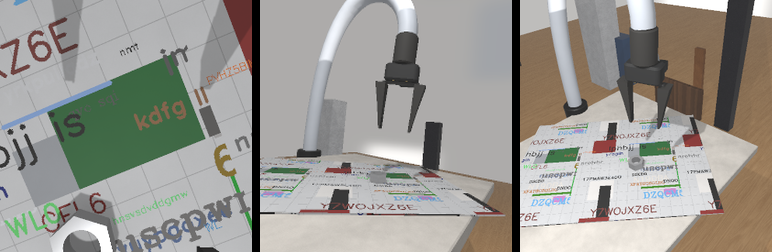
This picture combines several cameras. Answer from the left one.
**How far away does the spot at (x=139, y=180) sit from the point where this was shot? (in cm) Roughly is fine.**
25

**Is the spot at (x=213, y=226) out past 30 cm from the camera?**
No

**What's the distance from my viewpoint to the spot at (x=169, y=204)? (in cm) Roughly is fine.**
25

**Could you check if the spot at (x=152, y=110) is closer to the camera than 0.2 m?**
No

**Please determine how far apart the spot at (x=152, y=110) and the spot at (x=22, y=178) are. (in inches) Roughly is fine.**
4

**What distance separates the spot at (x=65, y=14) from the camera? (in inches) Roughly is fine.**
10

